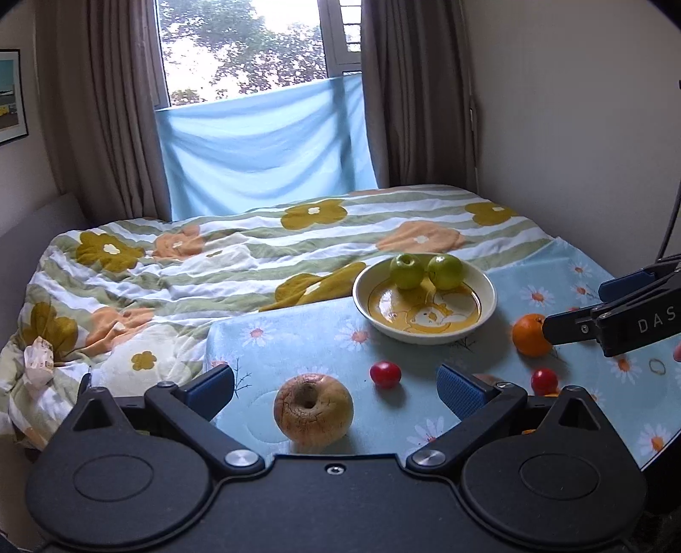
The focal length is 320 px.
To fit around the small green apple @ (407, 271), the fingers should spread 1.9 inches.
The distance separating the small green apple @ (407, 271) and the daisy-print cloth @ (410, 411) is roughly 8.1 inches.
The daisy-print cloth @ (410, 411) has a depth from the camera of 11.9 inches.
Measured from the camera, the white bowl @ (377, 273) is 19.0 inches away.
